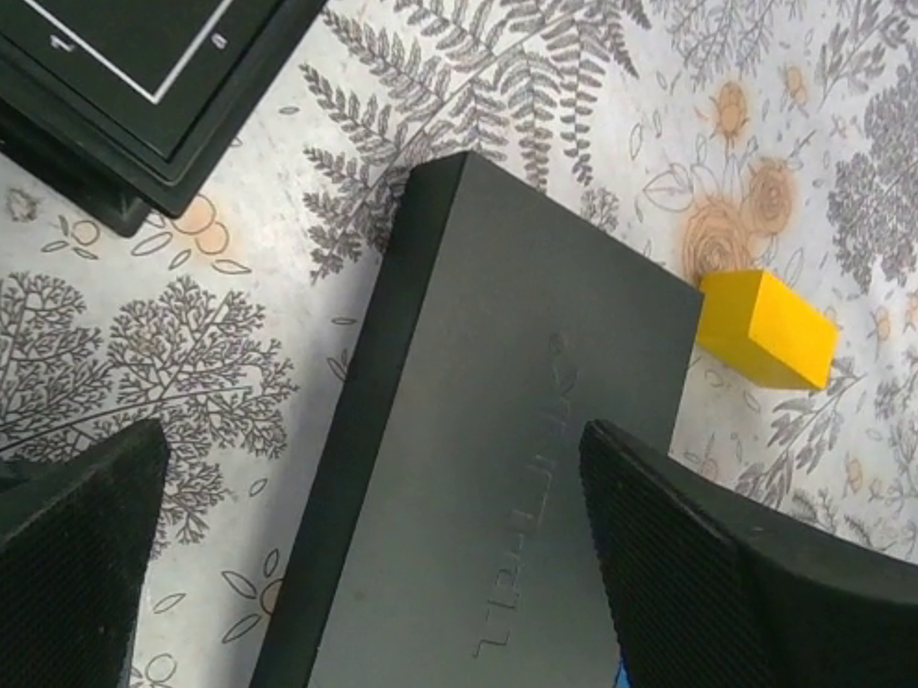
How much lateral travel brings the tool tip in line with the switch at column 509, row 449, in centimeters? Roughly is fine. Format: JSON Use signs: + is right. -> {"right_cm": 3}
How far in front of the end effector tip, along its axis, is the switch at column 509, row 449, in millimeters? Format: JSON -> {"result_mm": 25}
